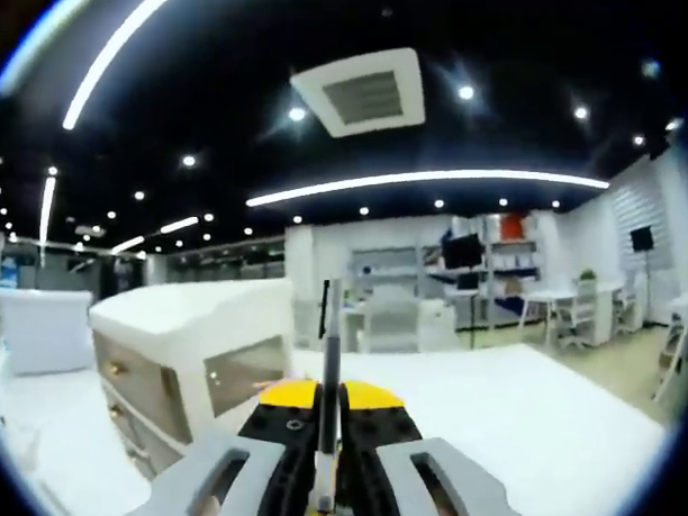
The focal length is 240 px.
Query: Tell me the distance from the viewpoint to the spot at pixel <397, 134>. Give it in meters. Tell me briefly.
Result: From the viewpoint of this photo, the spot at pixel <397, 134> is 2.508 meters away.
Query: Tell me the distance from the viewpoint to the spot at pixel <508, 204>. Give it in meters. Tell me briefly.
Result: From the viewpoint of this photo, the spot at pixel <508, 204> is 4.123 meters away.
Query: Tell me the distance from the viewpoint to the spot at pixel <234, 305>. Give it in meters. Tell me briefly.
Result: From the viewpoint of this photo, the spot at pixel <234, 305> is 0.162 meters away.
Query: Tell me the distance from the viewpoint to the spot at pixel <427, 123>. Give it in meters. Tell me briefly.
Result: From the viewpoint of this photo, the spot at pixel <427, 123> is 2.255 meters away.
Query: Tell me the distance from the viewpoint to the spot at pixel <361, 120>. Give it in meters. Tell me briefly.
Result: From the viewpoint of this photo, the spot at pixel <361, 120> is 1.948 meters away.
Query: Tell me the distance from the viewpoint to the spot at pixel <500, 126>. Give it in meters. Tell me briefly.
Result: From the viewpoint of this photo, the spot at pixel <500, 126> is 2.045 meters away.
